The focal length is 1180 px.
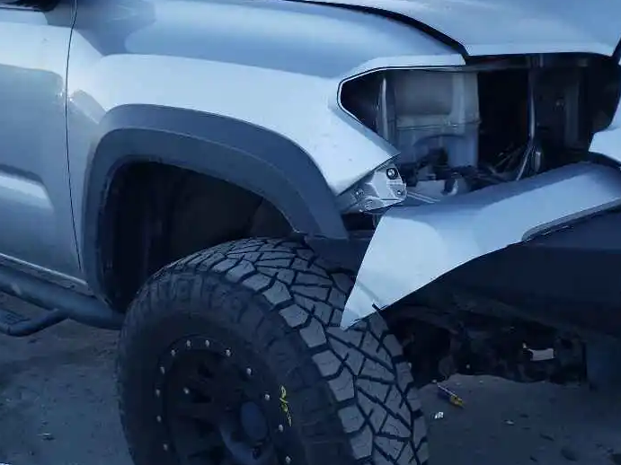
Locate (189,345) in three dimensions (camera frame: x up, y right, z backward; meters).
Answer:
(-0.28, -0.30, -2.94)

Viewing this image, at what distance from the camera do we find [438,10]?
2694mm

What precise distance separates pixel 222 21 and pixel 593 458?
188 centimetres

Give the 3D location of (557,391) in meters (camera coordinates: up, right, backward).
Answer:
(-0.59, 0.91, -4.34)

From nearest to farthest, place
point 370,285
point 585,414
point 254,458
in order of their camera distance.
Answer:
1. point 370,285
2. point 254,458
3. point 585,414

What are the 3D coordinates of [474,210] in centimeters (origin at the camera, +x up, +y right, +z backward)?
(4, 34, -240)

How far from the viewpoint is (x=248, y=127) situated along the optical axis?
276 centimetres

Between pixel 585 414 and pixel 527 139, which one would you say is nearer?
pixel 527 139

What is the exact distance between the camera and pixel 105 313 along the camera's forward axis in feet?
11.4

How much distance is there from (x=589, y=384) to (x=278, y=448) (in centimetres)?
77

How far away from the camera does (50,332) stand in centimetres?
536

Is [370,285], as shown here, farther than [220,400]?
No

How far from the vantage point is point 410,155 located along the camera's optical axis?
2.67 m

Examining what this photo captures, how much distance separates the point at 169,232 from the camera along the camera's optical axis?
3.44 metres

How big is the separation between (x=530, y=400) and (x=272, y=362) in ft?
6.01

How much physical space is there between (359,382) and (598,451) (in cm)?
147

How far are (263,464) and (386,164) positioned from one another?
844 mm

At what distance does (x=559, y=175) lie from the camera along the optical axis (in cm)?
252

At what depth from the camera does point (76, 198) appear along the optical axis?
3.38 metres

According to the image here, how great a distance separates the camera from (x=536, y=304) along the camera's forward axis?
251 cm

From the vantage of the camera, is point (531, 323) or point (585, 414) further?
point (585, 414)

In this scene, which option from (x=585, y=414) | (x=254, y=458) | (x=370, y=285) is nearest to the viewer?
(x=370, y=285)

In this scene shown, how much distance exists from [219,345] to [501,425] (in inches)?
60.9
